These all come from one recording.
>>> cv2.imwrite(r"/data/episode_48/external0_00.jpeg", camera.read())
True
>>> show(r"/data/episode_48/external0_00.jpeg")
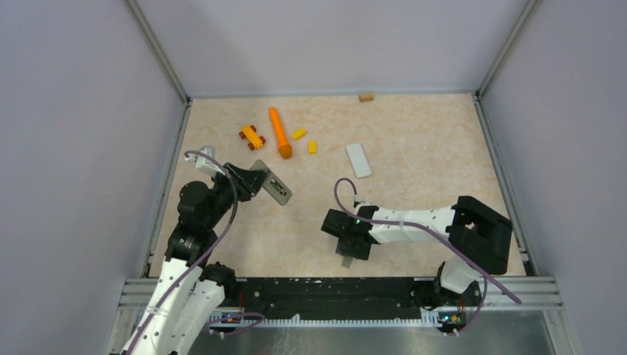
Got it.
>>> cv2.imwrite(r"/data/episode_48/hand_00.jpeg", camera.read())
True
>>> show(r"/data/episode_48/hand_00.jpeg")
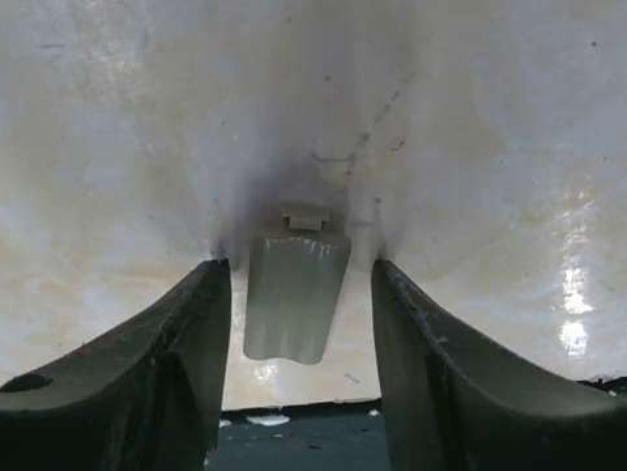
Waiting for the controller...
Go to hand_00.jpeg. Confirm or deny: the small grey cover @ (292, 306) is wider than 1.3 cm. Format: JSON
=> {"value": true}
